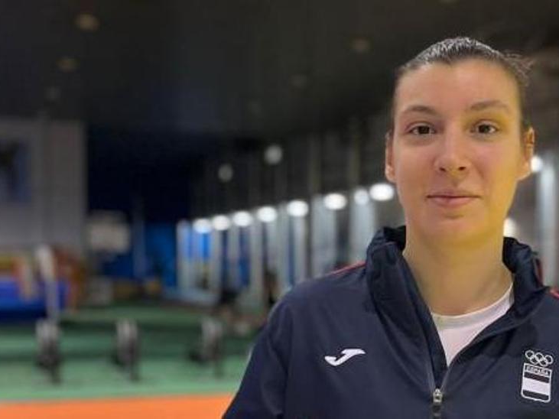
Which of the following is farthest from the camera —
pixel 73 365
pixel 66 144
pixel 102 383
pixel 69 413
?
pixel 66 144

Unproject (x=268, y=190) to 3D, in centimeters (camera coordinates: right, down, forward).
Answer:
(-33, -57, 2368)

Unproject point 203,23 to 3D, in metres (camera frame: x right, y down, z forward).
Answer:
(-1.04, -2.54, 11.07)

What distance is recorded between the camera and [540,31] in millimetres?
11062

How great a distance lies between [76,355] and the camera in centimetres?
995

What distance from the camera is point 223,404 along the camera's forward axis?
19.7 feet

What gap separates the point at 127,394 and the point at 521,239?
580 cm

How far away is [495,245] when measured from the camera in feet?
3.67

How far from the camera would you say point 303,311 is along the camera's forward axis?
114 cm

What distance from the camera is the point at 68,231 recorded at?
2017 centimetres

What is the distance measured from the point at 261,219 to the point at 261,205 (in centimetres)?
42

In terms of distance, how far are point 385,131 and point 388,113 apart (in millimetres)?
61

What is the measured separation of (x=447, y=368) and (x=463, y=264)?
14 cm

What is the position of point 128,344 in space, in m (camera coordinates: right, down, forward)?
(-1.41, 1.26, 7.64)

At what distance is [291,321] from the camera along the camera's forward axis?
3.72 feet

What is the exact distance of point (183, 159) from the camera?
93.1ft

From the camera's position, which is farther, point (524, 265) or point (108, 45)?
point (108, 45)

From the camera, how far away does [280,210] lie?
2269 cm

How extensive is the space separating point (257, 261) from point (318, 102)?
9.42m

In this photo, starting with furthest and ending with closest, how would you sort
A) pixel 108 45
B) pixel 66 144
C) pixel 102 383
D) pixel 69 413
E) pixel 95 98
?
pixel 66 144 → pixel 95 98 → pixel 108 45 → pixel 102 383 → pixel 69 413

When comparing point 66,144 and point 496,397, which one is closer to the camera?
point 496,397

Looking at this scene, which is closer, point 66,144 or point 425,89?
point 425,89

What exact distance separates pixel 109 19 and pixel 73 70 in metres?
3.57
